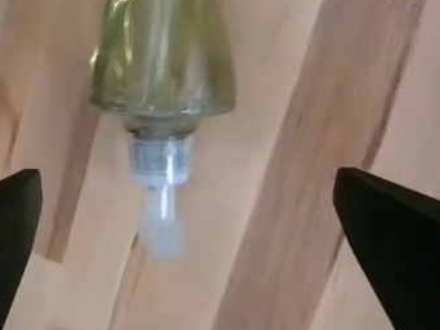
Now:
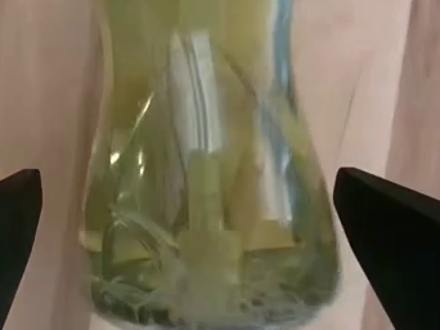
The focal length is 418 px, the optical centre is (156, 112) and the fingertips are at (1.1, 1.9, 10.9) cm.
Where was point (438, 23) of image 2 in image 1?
out of view
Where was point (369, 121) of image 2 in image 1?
[291, 41]
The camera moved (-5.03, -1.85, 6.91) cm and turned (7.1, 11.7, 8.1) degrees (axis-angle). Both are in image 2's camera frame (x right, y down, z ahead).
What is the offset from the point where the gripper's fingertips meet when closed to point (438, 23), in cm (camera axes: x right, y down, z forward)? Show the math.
Same point in image 1: out of view, so can't triangulate
Depth ≈ 13.3 cm
Right of the camera = (x - centre x) × depth / focal length = (438 - 156) × 13.3 / 418 = 9.0 cm
Down from the camera = (y - centre y) × depth / focal length = (23 - 112) × 13.3 / 418 = -2.8 cm
From the fingertips = (right, down, depth) - fingertips = (9.0, -2.8, 13.3) - (1.1, 1.9, 10.9) = (7.9, -4.7, 2.4) cm
Is that point where the fingertips would close? no
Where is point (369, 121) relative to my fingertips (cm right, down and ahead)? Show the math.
Same point in image 1: (291, 41)
Lens distortion: small
Corrected for the turn = (291, 41) rotated by (-7.1, -11.7, -8.1) degrees = (193, 84)
Shift in x = 193 - 369 = -176 px
Pixels from centre = 193 - 156 = 37 px
Depth = (focal length × move right - pixels from centre × move ahead) / shift = (418 × (-5.03) - 37 × 6.91) / (-176) = (-2102.54 - 255.67) / (-176) = -2358.21 / (-176) = 13.4 cm
Right of the camera = (x - centre x) × depth / focal length = (369 - 156) × 13.4 / 418 = 6.8 cm
Down from the camera = (y - centre y) × depth / focal length = (121 - 112) × 13.4 / 418 = 0.3 cm
From the fingertips = (right, down, depth) - fingertips = (6.8, 0.3, 13.4) - (1.1, 1.9, 10.9) = (5.7, -1.6, 2.5) cm
Is that point where the fingertips would close? no
